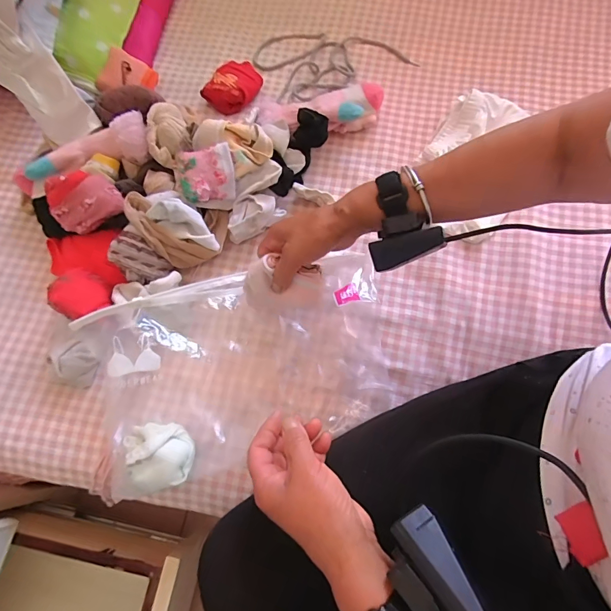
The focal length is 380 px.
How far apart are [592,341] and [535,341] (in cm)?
6.9

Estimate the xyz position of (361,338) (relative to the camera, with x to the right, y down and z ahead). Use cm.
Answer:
(7.4, 4.4, 50.0)

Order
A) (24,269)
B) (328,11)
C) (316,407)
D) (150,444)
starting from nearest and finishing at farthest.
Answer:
(150,444)
(316,407)
(24,269)
(328,11)

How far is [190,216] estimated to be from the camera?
47.1 centimetres

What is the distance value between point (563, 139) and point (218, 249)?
38.1 centimetres

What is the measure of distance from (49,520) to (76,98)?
2.020ft

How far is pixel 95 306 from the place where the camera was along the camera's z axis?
1.494ft

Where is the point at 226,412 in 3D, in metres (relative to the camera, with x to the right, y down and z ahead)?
(-0.097, 0.131, 0.462)

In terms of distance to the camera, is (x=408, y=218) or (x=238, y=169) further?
(x=238, y=169)

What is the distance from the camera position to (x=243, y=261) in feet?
1.774

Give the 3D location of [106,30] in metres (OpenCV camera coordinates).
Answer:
(-0.312, -0.431, 0.593)

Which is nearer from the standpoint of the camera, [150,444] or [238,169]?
[150,444]

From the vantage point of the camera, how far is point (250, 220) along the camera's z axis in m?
0.499

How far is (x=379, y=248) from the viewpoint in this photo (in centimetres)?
36.6

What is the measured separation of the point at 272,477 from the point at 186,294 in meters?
0.250

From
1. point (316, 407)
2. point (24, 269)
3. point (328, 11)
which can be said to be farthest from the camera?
point (328, 11)

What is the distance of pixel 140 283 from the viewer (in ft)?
1.597

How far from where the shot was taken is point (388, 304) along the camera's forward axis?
0.515 meters

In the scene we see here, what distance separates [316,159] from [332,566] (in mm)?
524

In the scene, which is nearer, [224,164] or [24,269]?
[224,164]

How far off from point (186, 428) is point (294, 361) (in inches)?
6.17

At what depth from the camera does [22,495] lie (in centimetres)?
59.3

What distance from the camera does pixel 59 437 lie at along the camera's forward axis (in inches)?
18.23
